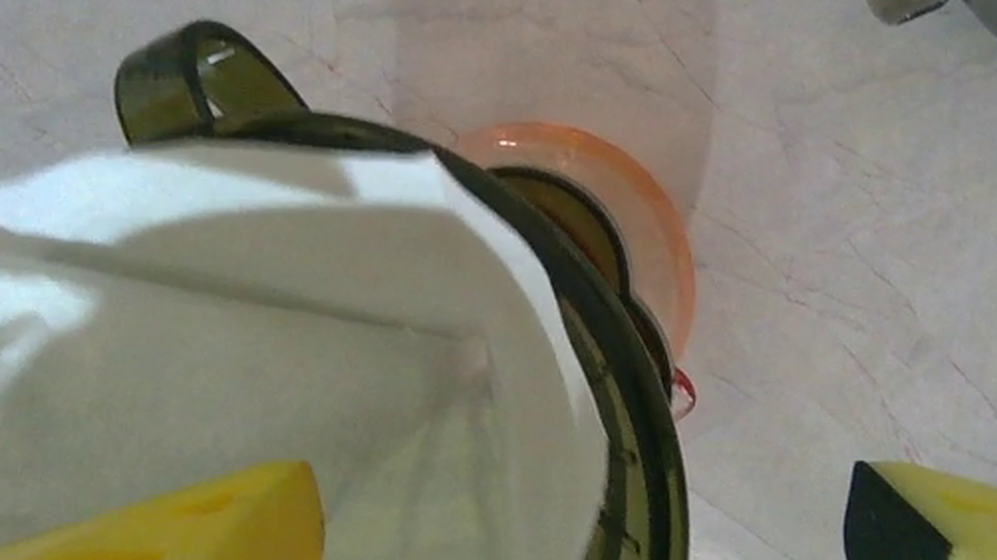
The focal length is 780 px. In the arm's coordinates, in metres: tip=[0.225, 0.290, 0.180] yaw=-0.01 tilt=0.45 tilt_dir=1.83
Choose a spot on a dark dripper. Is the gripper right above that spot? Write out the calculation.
Dark dripper: pixel (632, 423)
Going straight down, the gripper lands at: (589, 487)
Offset right in the picture ≈ 0.006 m
Offset up in the picture ≈ 0.008 m
Picture right, in the arm's axes = (cos(yaw), sin(yaw)) = (cos(-0.01), sin(-0.01)) = (1.000, -0.010)
Picture up, in the arm's axes = (-sin(yaw), cos(yaw)) = (0.010, 1.000)
Move = offset right * picture right + offset up * picture up = 0.006 * (1.000, -0.010) + 0.008 * (0.010, 1.000) = (0.006, 0.008) m
Goal = tip + move = (0.225, 0.290) + (0.006, 0.008) = (0.231, 0.298) m
Length of the move = sqrt(0.006^2 + 0.008^2) = 0.010 m
Lined up (within 0.02 m)? 0.010 < 0.02, so yes
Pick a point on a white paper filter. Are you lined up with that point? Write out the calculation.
White paper filter: pixel (243, 302)
Going straight down, the gripper lands at: (589, 487)
Offset right in the picture ≈ -0.058 m
Offset up in the picture ≈ 0.020 m
Picture right, in the arm's axes = (cos(yaw), sin(yaw)) = (cos(-0.01), sin(-0.01)) = (1.000, -0.010)
Picture up, in the arm's axes = (-sin(yaw), cos(yaw)) = (0.010, 1.000)
Move = offset right * picture right + offset up * picture up = -0.058 * (1.000, -0.010) + 0.020 * (0.010, 1.000) = (-0.058, 0.021) m
Goal = tip + move = (0.225, 0.290) + (-0.058, 0.021) = (0.167, 0.311) m
Length of the move = sqrt((-0.058)^2 + 0.021^2) = 0.062 m
Lined up (within 0.02 m)? 0.062 >= 0.02, so no
